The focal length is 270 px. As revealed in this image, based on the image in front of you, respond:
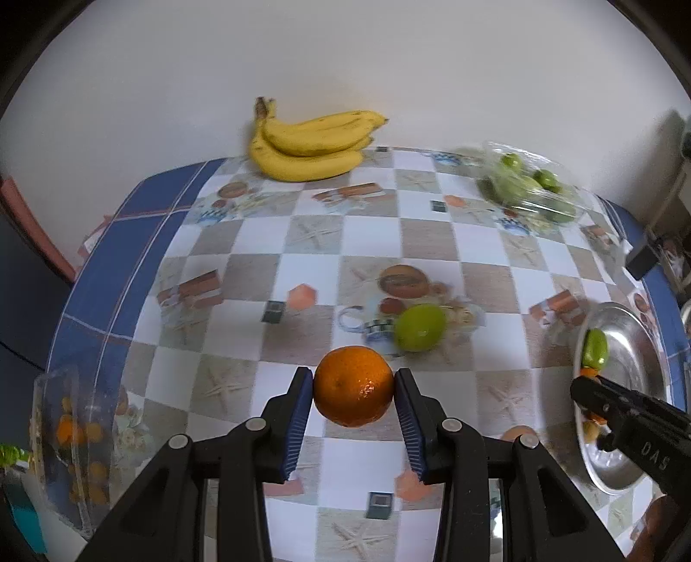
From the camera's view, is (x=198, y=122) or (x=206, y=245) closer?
(x=206, y=245)

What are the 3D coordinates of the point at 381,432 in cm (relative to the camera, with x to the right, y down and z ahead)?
(2.6, 10.4, 19.6)

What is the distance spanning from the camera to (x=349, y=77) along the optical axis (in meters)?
0.298

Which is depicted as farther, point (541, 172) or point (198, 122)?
point (198, 122)

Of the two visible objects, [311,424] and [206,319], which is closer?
[311,424]

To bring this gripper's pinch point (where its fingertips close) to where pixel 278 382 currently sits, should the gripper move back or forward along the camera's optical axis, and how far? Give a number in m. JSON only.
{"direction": "forward", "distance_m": 0.088}

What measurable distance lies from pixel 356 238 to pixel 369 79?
10.78 inches

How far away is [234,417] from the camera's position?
20.3 cm

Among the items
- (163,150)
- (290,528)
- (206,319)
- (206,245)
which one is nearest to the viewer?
(290,528)

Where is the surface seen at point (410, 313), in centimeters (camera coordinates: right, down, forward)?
(4.9, 0.7, 21.2)

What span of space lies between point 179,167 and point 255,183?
251 millimetres

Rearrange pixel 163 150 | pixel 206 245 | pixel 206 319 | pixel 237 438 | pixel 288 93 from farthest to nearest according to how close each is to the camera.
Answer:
pixel 163 150 → pixel 288 93 → pixel 206 245 → pixel 206 319 → pixel 237 438

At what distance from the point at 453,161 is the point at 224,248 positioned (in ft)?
1.251

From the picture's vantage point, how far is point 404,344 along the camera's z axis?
21.0cm

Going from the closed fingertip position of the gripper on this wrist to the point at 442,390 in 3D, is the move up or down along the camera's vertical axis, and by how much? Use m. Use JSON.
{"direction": "down", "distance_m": 0.039}

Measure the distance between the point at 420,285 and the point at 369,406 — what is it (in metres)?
0.174

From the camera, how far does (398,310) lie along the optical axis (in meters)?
0.249

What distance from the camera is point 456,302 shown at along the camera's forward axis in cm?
25.1

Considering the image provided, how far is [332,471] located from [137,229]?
0.467 m

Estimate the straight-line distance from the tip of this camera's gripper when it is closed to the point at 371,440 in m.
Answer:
0.100

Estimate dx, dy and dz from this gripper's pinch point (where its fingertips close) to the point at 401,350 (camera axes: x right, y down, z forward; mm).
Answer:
(46, 6, 100)

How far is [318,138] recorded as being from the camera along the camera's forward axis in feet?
1.020

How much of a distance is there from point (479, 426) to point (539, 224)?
30.2 centimetres

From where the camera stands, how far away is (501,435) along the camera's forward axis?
187 mm

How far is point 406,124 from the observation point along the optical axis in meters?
0.362

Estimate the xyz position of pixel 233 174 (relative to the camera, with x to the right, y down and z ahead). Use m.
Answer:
(-0.196, -0.218, 0.376)

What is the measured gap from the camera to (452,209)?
1.030ft
